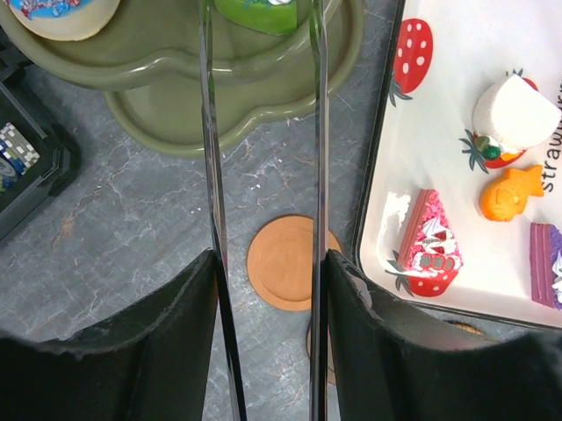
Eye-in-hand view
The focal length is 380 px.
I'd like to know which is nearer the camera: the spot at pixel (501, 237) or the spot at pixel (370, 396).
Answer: spot at pixel (370, 396)
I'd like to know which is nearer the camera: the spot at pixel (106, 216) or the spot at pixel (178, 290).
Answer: spot at pixel (178, 290)
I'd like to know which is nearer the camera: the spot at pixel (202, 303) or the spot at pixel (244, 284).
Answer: spot at pixel (202, 303)
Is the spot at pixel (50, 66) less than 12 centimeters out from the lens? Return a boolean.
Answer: false
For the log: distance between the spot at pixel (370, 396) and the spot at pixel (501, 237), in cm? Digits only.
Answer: 32.4
